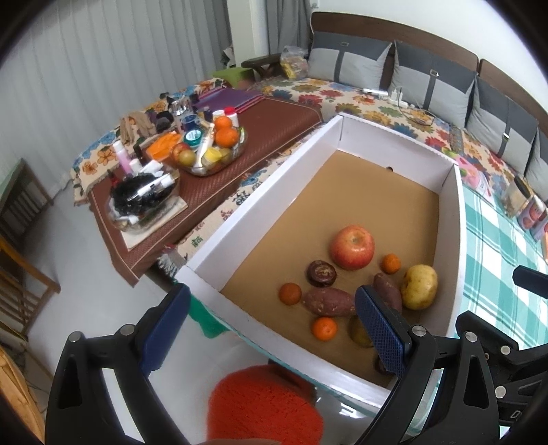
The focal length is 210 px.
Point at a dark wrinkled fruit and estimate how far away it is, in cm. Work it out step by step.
Pixel: (320, 272)
Edge pixels: (306, 269), (335, 279)
Span in the image = √((335 − 306)² + (279 − 269)²) = 31 px
Real span ≈ 4.5 cm
Depth = focal length × real span ÷ span in the image = 210 × 4.5 ÷ 31 = 30.5 cm
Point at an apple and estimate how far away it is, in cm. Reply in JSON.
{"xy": [352, 246], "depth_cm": 28.0}
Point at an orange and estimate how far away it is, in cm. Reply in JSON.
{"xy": [324, 328], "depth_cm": 24.4}
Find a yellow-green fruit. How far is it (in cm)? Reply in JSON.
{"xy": [419, 286], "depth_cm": 22.8}
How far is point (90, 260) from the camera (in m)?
1.28
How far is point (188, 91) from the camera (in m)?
0.94
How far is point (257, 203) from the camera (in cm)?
28.3
